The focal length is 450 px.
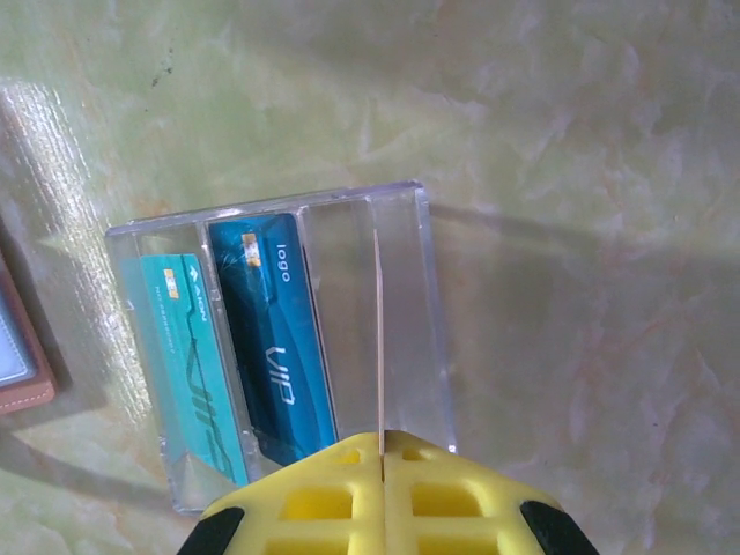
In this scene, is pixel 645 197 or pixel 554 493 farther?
pixel 554 493

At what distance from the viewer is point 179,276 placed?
154 mm

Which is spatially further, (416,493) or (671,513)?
(671,513)

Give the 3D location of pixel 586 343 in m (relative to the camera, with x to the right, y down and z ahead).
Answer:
(0.093, 0.029, 0.195)

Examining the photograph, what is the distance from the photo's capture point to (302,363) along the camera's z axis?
0.14 meters

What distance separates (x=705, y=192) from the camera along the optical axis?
18.3 centimetres

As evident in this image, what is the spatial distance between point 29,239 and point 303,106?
12.8cm

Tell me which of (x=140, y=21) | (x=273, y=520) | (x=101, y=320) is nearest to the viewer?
(x=273, y=520)

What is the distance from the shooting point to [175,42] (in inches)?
6.80

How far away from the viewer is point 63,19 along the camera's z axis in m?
0.17

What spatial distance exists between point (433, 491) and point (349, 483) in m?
0.01

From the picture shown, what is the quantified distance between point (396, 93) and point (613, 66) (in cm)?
8.6

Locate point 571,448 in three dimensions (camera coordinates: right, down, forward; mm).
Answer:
(91, 78, 204)

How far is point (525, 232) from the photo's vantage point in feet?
0.61

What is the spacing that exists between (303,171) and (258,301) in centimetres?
6.0

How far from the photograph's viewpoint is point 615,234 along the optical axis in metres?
0.19

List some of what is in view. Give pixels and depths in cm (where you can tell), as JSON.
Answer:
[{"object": "clear plastic box", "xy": [405, 290]}, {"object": "blue card", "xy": [279, 348], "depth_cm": 14.9}, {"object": "teal card", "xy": [186, 360], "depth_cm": 16.8}]

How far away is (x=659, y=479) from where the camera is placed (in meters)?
0.21
